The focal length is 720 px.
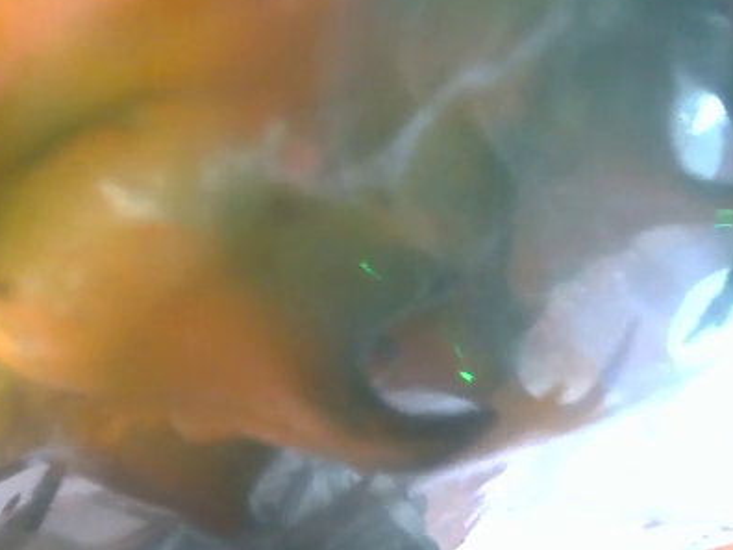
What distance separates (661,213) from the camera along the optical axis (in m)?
0.107

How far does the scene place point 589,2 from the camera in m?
0.097

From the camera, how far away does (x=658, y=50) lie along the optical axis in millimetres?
98

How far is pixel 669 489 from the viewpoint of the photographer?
14.1 centimetres

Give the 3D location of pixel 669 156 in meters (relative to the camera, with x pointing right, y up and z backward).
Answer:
(0.042, 0.017, -0.103)

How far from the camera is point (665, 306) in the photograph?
115 millimetres

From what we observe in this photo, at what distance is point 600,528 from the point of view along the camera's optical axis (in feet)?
0.496

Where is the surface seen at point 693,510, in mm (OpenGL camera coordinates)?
(66, -47, -145)

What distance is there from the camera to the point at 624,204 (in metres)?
0.106

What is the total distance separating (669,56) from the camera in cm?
9.8

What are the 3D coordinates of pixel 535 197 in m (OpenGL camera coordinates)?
(0.024, 0.011, -0.104)

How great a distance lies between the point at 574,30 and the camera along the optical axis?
0.321 ft

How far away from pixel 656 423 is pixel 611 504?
26 mm
